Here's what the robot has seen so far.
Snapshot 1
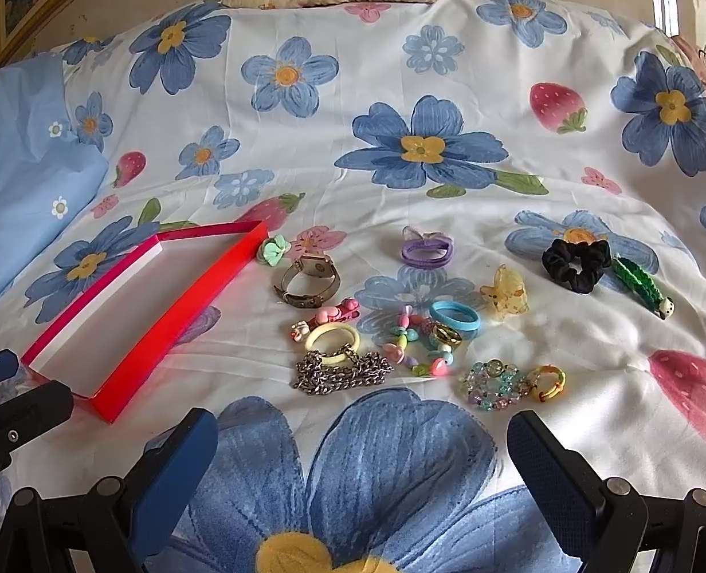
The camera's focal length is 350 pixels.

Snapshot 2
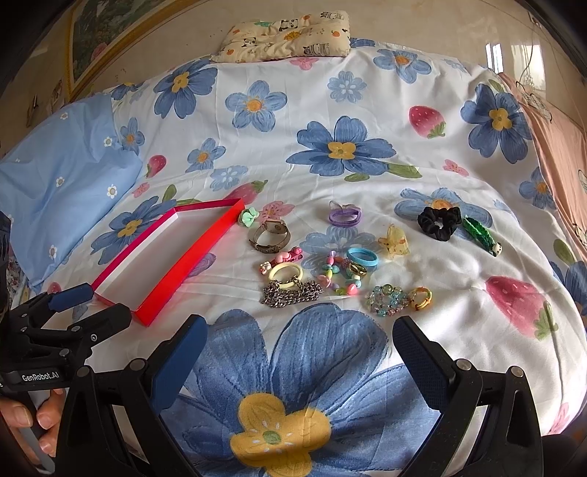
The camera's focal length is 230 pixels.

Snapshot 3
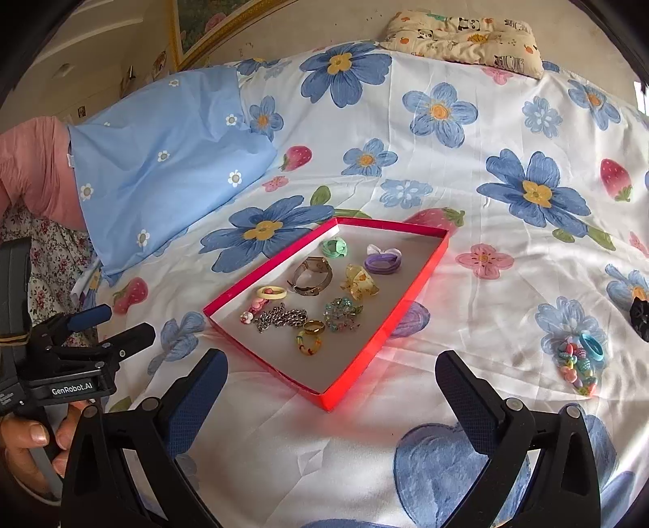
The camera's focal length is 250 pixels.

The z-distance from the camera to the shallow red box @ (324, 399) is 6.5 inches.
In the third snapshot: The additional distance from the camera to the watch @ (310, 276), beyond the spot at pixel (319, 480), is 8.9 inches.
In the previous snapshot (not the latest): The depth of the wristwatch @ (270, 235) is 13.6 inches.
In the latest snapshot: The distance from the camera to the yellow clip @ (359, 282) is 10.8 inches.
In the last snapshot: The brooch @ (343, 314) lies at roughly 10.5 inches from the camera.
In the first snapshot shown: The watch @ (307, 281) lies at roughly 13.2 inches from the camera.
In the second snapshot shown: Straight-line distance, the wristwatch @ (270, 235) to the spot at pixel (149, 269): 8.9 inches.
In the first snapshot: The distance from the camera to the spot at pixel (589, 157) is 19.7 inches.
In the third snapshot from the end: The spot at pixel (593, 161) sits 19.5 inches from the camera.
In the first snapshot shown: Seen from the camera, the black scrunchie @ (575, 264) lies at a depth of 11.2 inches.
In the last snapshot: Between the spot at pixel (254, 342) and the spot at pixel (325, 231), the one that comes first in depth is the spot at pixel (254, 342).
